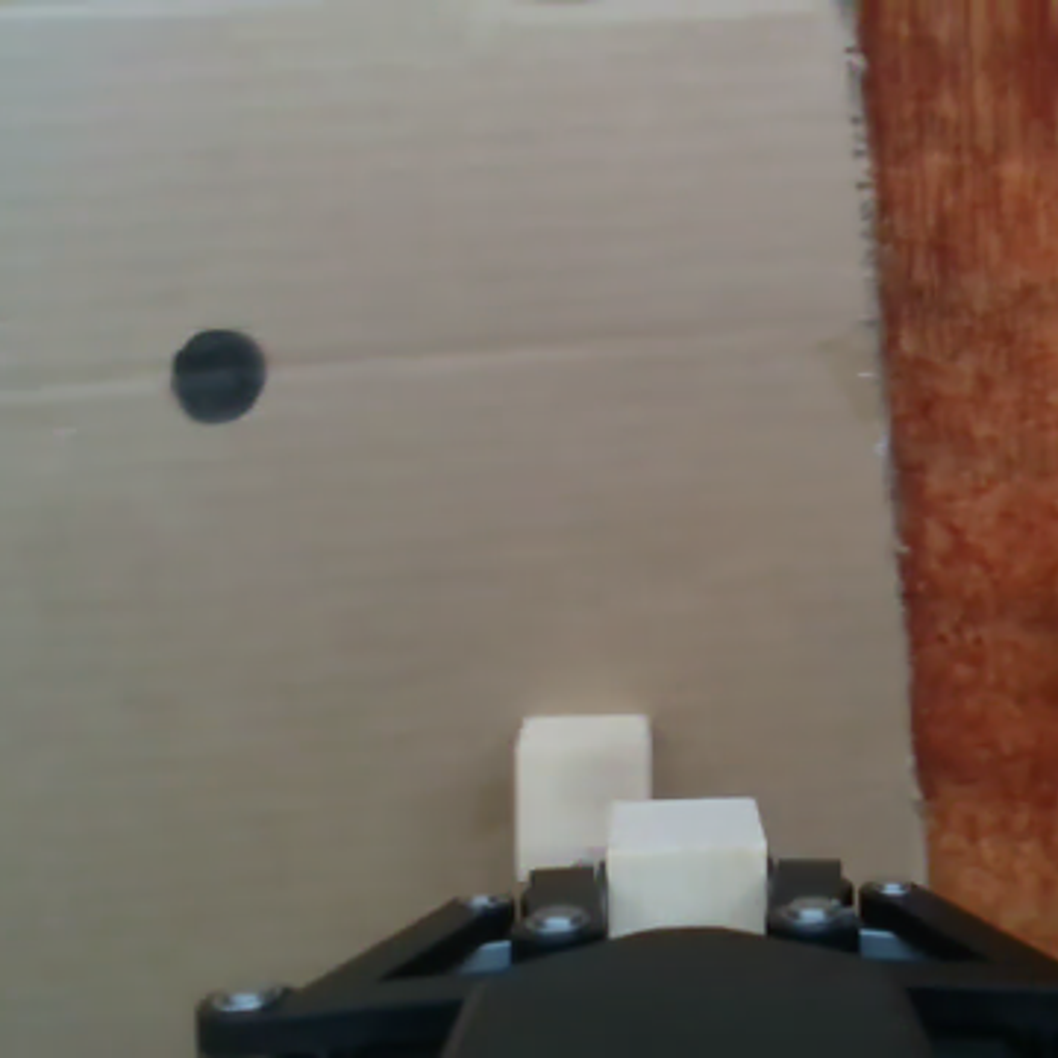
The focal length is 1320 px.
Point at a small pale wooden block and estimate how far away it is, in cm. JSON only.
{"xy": [586, 753], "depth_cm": 29.3}
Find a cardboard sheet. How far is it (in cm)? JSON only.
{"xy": [166, 648], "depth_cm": 31.5}
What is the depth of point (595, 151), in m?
0.312
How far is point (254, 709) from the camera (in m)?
0.317
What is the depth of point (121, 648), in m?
0.315
